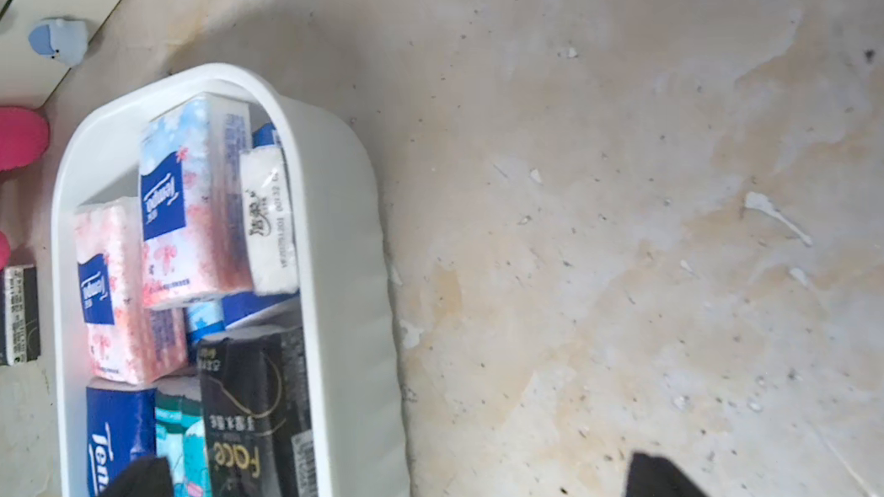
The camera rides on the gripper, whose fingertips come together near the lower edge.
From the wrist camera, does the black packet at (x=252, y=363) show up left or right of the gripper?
left
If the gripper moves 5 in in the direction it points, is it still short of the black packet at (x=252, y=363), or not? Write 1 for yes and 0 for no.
0
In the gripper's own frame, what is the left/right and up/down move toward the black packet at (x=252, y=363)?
left: 1.6 in / down: 1.8 in
